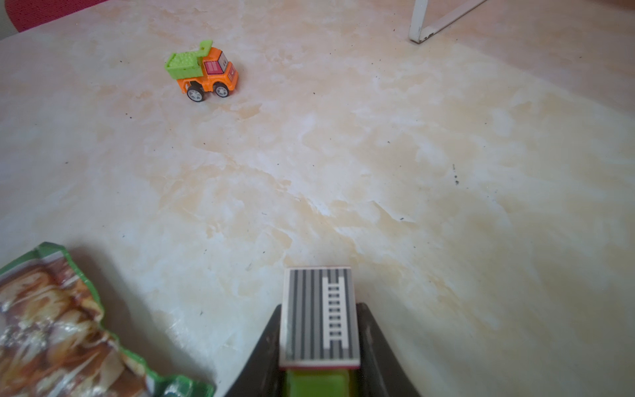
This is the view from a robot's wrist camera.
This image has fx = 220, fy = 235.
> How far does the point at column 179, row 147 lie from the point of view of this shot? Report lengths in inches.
approx. 6.8 inches
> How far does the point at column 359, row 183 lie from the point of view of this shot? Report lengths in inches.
approx. 5.6 inches
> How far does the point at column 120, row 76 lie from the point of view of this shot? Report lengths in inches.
approx. 9.1 inches
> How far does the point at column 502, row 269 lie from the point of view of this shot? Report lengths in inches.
approx. 4.3 inches
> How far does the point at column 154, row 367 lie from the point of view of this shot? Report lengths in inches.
approx. 4.1 inches
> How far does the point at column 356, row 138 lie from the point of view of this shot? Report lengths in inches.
approx. 6.3 inches
